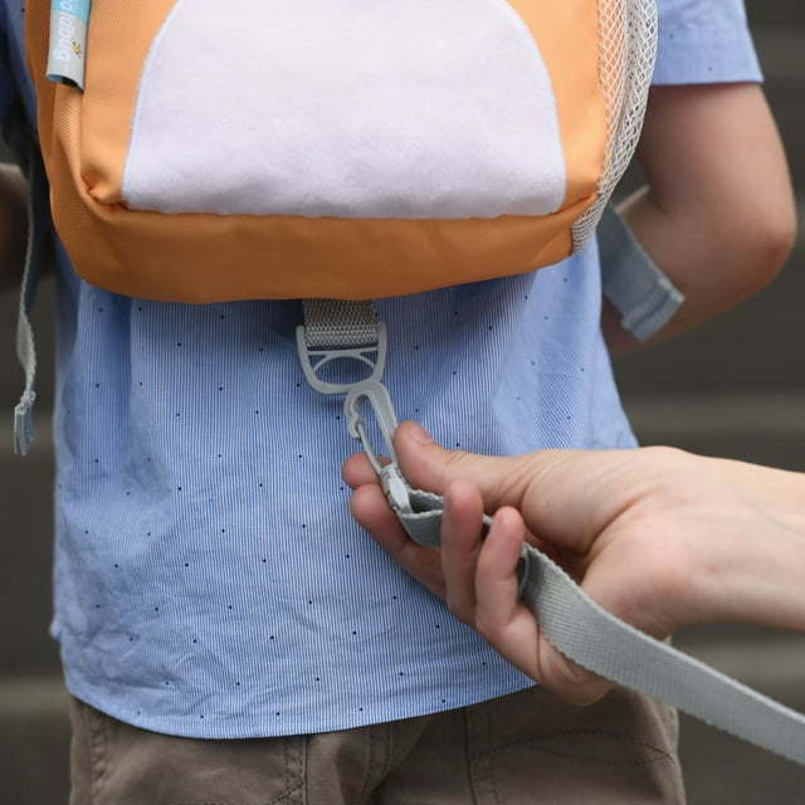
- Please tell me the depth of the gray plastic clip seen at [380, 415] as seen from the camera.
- I'd estimate 31.2 inches.
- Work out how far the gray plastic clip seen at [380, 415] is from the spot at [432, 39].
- Roughly 6.0 inches in a straight line.
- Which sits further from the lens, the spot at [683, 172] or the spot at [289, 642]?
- The spot at [683, 172] is farther.
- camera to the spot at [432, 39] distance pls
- The depth is 28.9 inches.
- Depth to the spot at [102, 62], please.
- Close to 29.1 inches.
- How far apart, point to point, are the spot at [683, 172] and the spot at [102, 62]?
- Around 12.5 inches.
